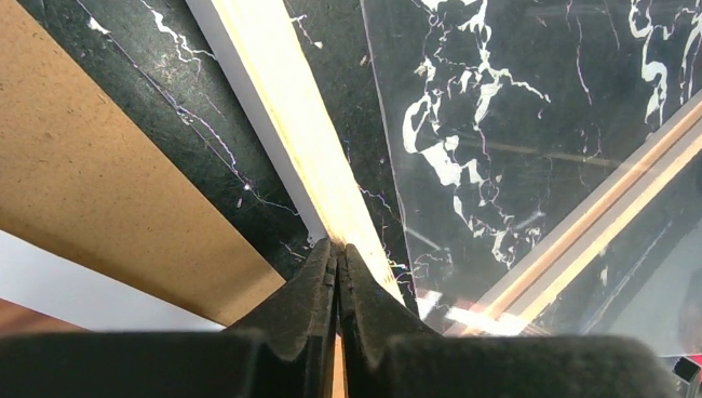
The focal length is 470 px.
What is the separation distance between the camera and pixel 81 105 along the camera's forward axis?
104mm

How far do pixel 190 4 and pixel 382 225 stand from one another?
0.357ft

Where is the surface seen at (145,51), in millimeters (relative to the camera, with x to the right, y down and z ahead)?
(-50, -36, 111)

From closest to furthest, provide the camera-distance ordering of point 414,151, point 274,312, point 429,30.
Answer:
point 274,312 → point 429,30 → point 414,151

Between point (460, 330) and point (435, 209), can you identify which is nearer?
point (435, 209)

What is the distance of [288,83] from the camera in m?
0.125

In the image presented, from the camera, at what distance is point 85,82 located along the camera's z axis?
10.2 cm

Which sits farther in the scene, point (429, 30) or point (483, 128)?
point (483, 128)

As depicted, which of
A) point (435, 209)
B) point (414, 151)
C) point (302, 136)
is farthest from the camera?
point (435, 209)

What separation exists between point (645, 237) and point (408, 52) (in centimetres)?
32.1

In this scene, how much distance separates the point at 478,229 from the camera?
0.229 meters

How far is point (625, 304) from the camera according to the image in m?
0.419

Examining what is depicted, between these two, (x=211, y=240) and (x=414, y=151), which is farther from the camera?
(x=414, y=151)

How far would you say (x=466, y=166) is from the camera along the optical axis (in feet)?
0.664

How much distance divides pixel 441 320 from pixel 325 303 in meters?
0.162

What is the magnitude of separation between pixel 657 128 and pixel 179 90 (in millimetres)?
309

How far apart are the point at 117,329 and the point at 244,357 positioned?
0.117 m

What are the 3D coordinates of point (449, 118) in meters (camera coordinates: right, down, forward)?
(0.039, -0.032, 0.183)

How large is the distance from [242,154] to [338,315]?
61mm

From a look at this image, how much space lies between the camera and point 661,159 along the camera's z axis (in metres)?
0.298

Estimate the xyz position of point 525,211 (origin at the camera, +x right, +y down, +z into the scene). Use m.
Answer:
(0.093, 0.007, 0.249)

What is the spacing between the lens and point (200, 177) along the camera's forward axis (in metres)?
0.132

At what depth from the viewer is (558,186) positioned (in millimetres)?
259
